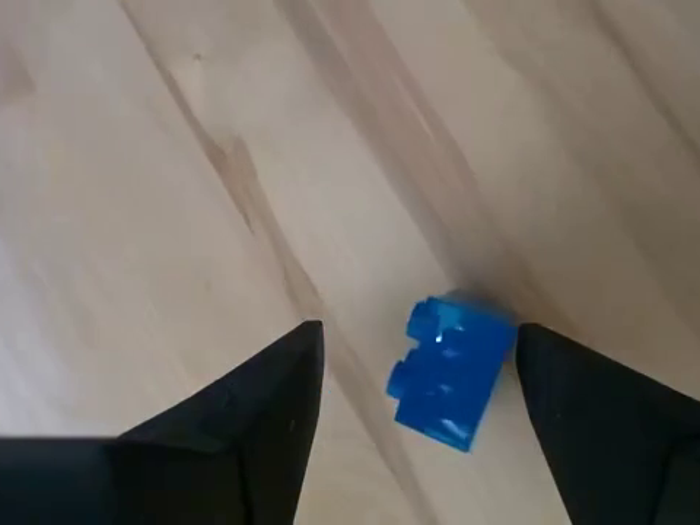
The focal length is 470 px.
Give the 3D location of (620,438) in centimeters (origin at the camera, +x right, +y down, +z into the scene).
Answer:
(3.9, 2.6, 6.5)

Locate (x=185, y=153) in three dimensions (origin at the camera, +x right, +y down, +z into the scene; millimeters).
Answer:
(-56, -37, 167)

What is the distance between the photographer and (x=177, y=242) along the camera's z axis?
16.8 cm

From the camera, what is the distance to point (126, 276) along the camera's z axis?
176 mm

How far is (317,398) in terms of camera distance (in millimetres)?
93

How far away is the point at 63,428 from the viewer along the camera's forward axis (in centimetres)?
18.6

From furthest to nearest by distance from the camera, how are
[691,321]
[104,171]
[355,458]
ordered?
[104,171] > [355,458] > [691,321]

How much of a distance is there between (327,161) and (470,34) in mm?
56

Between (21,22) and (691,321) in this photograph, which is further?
(21,22)

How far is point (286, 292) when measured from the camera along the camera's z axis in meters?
0.15

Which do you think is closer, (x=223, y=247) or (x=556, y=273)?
(x=556, y=273)

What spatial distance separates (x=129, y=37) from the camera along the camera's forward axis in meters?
0.17

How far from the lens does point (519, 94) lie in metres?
0.13

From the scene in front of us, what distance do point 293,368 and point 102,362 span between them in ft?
0.43

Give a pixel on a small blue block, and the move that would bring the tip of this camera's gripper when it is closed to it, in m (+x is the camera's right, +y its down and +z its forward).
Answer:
(451, 369), offset (0.008, 0.006, 0.007)

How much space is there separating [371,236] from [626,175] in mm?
74

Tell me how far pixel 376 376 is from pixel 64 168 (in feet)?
0.46

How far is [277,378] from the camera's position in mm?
77
